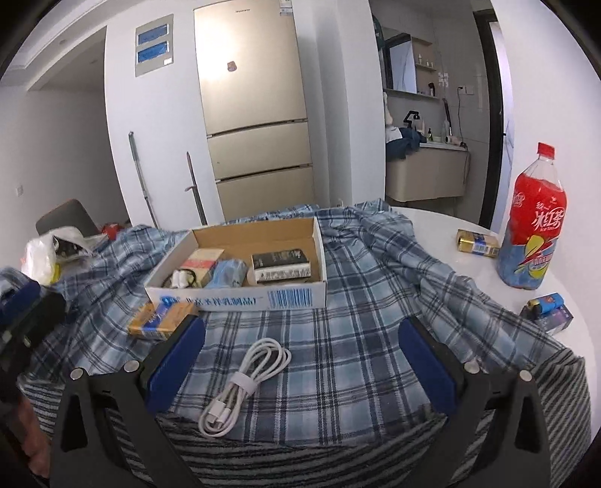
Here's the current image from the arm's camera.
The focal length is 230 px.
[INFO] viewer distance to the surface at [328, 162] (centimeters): 166.6
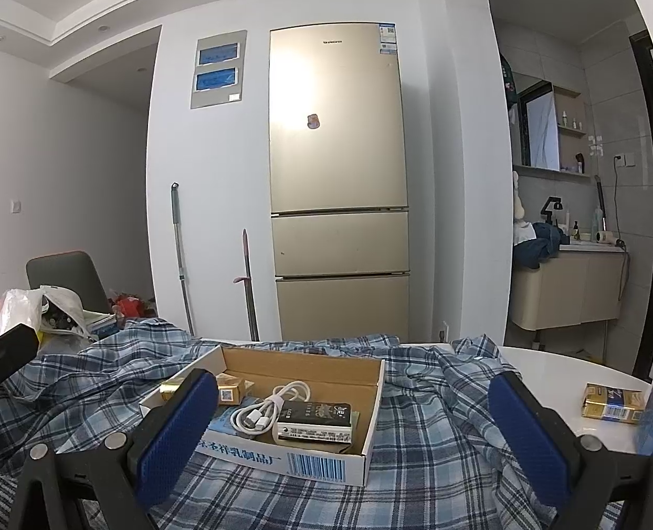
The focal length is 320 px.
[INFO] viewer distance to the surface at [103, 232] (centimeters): 272.6
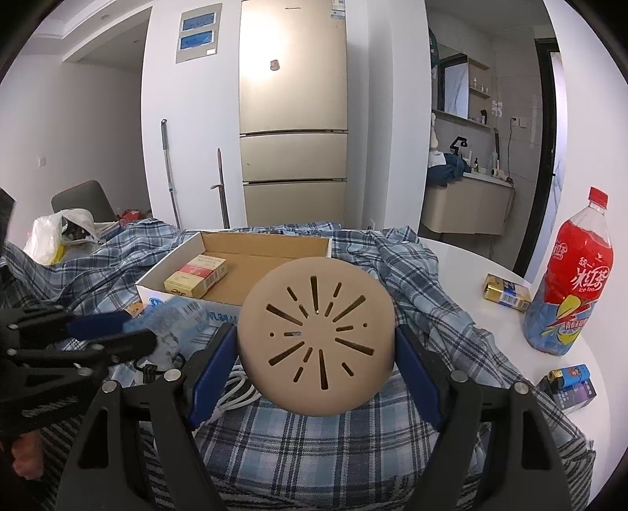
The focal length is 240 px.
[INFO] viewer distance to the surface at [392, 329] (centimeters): 10.7
